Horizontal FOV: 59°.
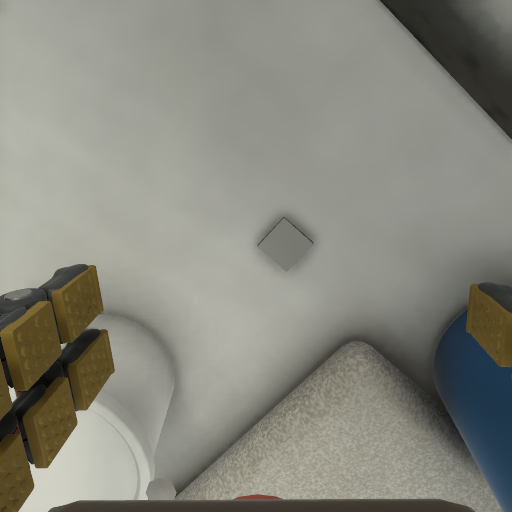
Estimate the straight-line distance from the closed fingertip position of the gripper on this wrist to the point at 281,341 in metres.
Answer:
0.14

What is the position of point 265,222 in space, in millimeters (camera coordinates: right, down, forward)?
(6, -20, 274)

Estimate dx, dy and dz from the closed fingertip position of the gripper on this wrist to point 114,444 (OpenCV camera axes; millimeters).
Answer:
(-79, 72, 55)

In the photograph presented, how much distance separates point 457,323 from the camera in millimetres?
277

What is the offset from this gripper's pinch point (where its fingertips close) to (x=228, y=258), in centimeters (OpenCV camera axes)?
(-2.7, -1.9, 11.5)

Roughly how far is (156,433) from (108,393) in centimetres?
4.5

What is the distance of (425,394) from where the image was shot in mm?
285

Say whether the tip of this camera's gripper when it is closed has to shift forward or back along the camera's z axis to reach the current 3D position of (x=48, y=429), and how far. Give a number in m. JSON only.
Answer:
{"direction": "back", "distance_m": 0.038}

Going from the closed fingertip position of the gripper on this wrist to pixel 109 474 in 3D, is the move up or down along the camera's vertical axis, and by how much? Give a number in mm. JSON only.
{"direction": "down", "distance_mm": 90}

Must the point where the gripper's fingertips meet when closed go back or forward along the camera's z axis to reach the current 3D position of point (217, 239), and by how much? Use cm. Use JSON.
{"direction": "forward", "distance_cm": 11.1}

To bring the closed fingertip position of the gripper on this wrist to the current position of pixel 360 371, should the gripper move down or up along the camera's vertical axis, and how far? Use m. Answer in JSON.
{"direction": "down", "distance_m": 0.046}

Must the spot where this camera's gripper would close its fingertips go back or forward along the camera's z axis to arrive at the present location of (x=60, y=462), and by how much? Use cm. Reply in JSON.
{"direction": "forward", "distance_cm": 6.0}

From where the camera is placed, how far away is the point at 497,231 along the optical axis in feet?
0.88

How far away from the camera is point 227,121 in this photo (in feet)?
0.84

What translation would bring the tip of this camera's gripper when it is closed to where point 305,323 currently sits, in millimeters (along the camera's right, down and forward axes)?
(23, 23, 126)

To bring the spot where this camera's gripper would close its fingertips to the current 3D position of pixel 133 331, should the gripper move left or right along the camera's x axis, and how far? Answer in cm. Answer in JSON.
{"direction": "left", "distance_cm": 8.7}

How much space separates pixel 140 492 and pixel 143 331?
97 millimetres

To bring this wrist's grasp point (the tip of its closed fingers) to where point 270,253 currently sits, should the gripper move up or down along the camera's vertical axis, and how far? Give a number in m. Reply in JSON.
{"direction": "up", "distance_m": 0.022}

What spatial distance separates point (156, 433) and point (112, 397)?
4.8 centimetres

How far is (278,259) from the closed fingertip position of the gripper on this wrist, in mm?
110
